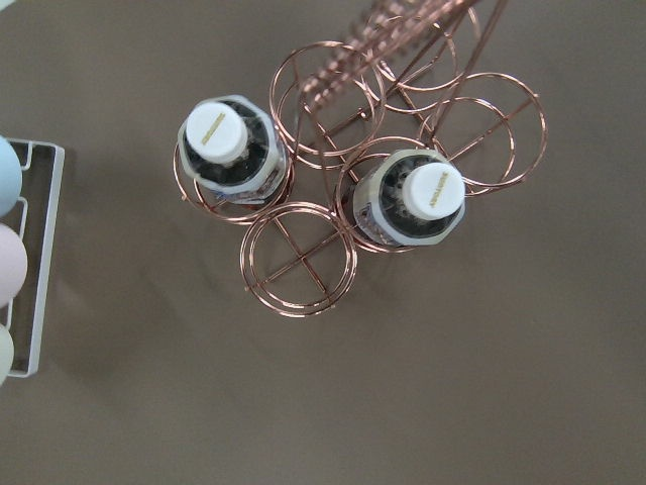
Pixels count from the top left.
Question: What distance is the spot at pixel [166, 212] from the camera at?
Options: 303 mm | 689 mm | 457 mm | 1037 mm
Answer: 457 mm

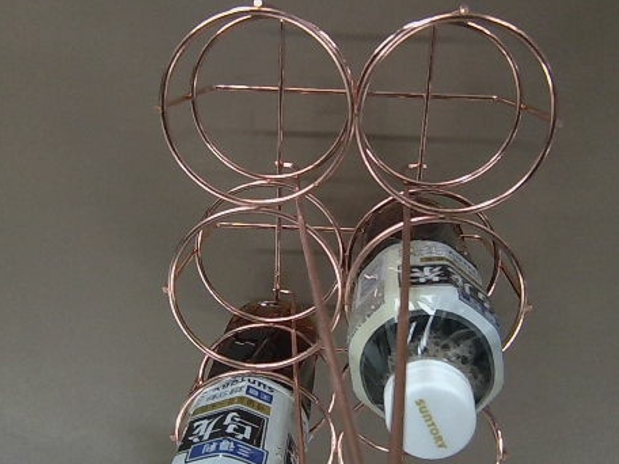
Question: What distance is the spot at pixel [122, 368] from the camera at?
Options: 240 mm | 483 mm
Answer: 483 mm

